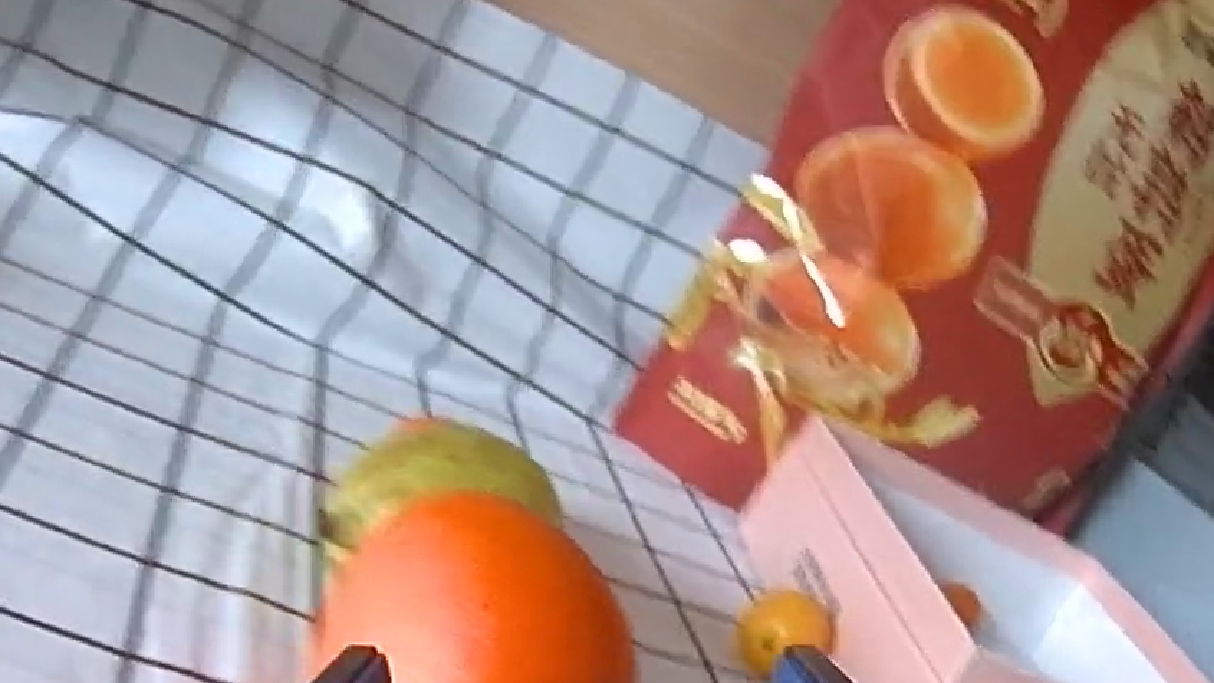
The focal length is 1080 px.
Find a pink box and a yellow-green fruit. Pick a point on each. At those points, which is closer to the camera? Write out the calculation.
Pink box: at (848, 519), depth: about 41.9 cm
Yellow-green fruit: at (417, 460), depth: about 28.1 cm
Depths: 28.1 < 41.9
Closer: yellow-green fruit
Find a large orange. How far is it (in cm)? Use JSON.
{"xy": [497, 629], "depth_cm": 21.0}
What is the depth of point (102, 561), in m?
0.256
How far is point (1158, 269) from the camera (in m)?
0.498
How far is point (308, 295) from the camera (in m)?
0.450
